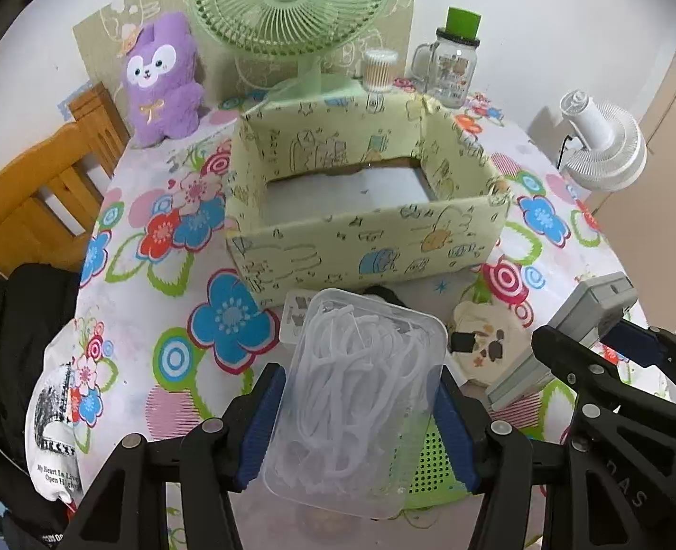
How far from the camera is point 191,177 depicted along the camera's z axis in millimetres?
331

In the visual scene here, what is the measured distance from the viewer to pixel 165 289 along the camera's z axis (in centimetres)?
25.2

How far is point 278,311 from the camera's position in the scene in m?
0.240

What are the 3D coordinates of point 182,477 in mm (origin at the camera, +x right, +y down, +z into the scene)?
(-37, 45, 48)

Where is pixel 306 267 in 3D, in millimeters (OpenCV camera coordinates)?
(-21, -5, 192)

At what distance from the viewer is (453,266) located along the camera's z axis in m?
0.238

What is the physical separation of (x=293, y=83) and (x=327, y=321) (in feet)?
1.337

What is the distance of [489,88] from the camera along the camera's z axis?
529 millimetres

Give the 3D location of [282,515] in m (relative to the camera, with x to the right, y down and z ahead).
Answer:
(-0.045, 0.177, 0.159)

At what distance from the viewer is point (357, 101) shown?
0.240m

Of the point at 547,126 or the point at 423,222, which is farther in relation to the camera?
the point at 547,126

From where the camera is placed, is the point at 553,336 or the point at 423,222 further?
the point at 423,222

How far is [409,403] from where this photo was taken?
103 millimetres

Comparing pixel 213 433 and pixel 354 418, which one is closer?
pixel 213 433

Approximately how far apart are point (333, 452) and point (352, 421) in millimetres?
15

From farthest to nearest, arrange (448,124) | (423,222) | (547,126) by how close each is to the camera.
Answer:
(547,126), (448,124), (423,222)

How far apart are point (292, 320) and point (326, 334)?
0.260 feet

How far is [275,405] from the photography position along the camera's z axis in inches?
3.68

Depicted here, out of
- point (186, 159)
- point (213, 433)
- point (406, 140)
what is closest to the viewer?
point (213, 433)

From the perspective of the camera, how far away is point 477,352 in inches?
8.35

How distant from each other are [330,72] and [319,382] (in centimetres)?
55.6

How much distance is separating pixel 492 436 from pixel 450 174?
0.773ft

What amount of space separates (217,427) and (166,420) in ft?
0.610
